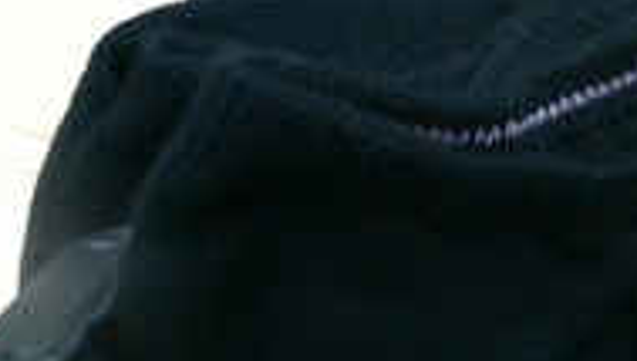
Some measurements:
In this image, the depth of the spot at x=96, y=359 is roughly 0.071 m.
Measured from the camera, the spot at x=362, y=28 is 0.080 m away.
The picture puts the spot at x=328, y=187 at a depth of 0.068 m.
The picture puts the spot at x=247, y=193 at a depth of 0.068 m.
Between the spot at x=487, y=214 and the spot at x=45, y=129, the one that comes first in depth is the spot at x=487, y=214.
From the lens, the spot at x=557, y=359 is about 0.077 m away.
